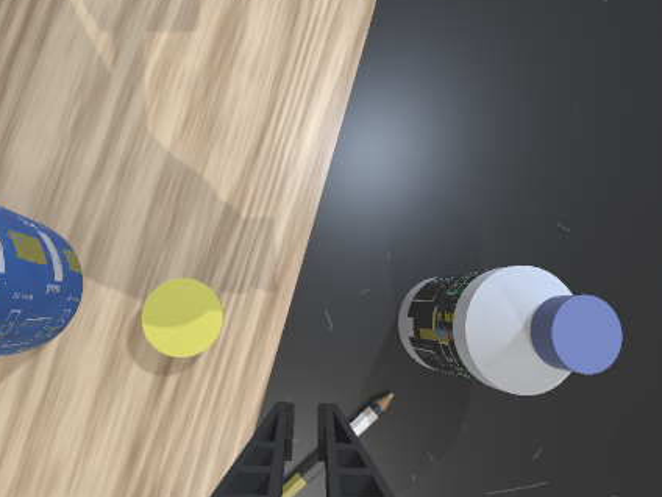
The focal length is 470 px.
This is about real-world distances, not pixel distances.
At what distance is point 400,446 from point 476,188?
0.174m

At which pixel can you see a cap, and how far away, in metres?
(181, 318), 0.246 metres

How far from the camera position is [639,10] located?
1.198 feet

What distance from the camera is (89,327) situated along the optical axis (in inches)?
10.06

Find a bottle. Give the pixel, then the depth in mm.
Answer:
[508,328], 199 mm

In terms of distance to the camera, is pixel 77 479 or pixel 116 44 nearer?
pixel 77 479

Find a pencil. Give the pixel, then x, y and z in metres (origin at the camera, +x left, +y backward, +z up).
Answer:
[316, 466], at (0.009, -0.266, -0.127)

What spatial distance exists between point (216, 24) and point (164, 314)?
18.3cm

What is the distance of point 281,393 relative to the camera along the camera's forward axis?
27.5 cm

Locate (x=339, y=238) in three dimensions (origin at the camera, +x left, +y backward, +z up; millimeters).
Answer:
(-5, -295, 6)

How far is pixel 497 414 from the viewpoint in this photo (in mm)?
302

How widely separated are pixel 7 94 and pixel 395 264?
0.825 ft

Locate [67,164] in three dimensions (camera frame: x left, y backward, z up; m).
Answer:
(0.153, -0.264, 0.048)

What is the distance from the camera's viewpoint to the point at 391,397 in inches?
11.14

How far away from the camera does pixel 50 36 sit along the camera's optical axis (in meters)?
0.271

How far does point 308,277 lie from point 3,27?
0.756 feet

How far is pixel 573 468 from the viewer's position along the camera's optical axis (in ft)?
1.013

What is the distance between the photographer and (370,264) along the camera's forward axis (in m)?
0.297
